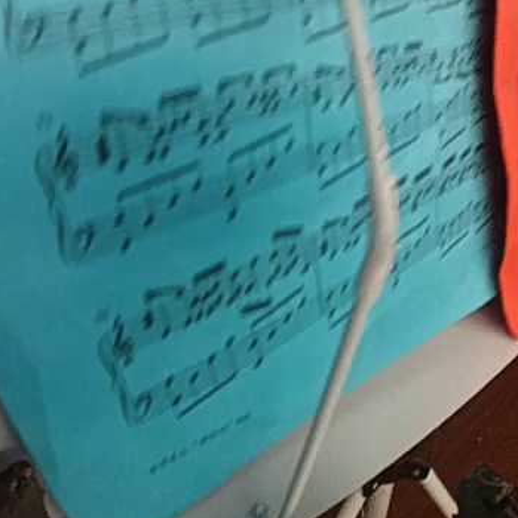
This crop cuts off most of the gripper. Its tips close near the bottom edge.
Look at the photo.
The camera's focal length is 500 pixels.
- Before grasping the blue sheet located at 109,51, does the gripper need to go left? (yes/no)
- Yes.
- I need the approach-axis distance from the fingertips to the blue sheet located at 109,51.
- 0.028 m.
